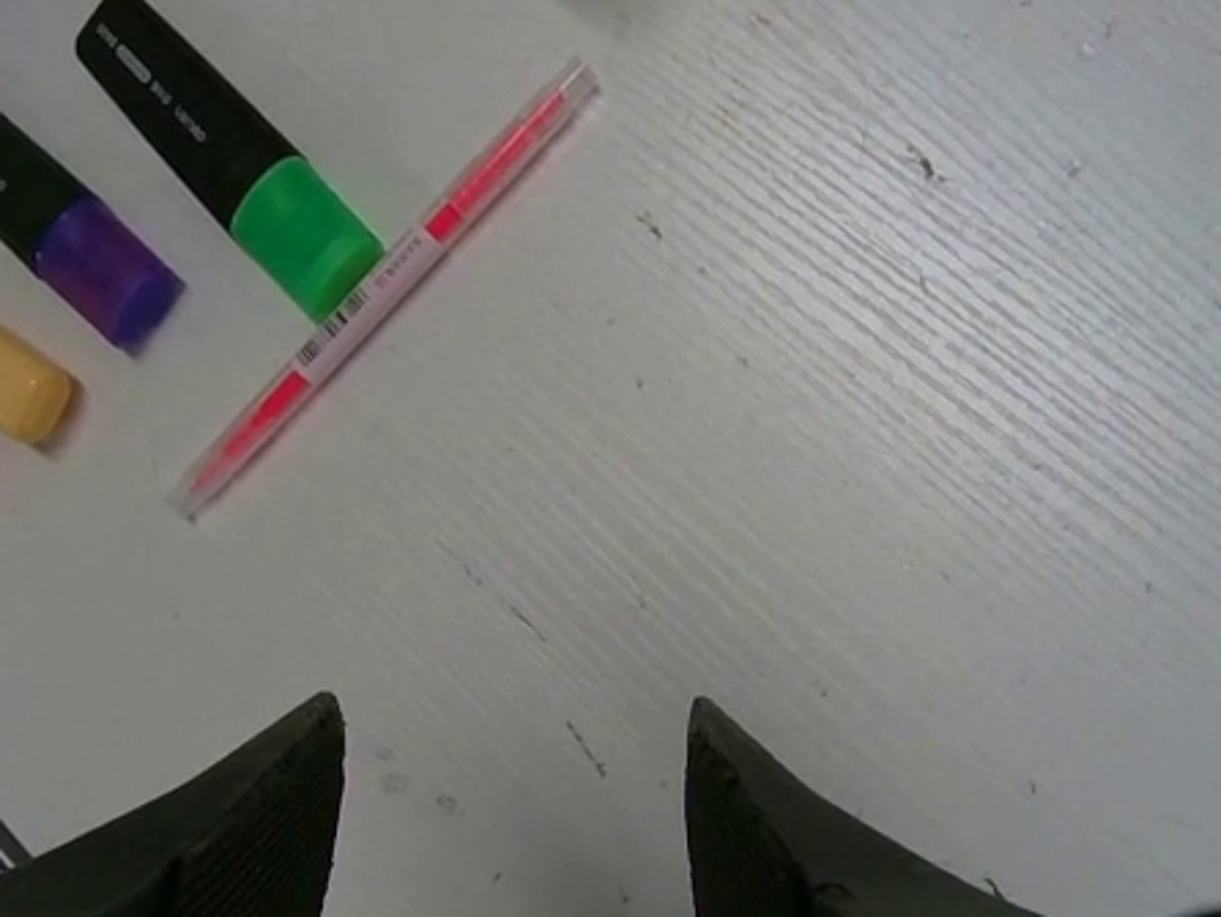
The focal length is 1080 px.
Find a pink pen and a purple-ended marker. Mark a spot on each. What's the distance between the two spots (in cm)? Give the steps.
Pink pen: pixel (384, 294), depth ≈ 26.5 cm
Purple-ended marker: pixel (36, 203), depth ≈ 28.1 cm
Difference in the image plane ≈ 9.9 cm
Depth difference = 28.1 − 26.5 = 1.6 cm
Total distance = √(difference in the image plane² + depth difference²) = √(9.9² + 1.6²) = 10.0 cm
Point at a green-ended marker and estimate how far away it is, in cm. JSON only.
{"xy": [228, 154], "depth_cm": 26.4}
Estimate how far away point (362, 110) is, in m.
0.270
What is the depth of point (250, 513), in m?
0.285
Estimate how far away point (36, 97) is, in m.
0.297
